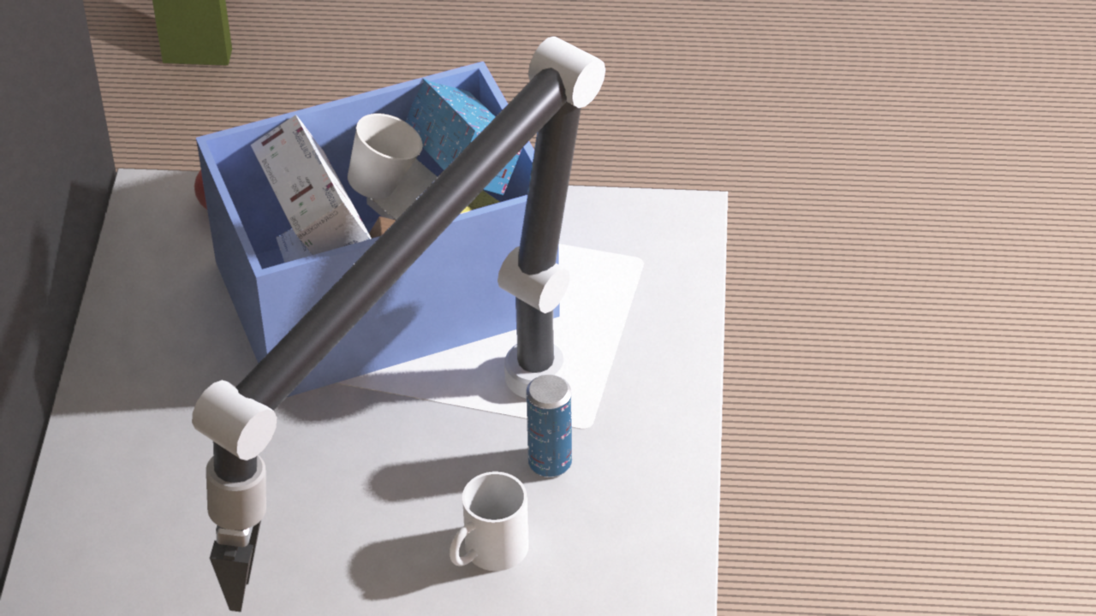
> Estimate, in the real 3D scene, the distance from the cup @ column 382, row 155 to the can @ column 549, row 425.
about 0.40 m
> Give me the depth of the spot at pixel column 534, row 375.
about 3.00 m
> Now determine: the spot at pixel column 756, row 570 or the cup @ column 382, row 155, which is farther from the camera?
the spot at pixel column 756, row 570
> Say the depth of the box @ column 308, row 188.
about 2.94 m
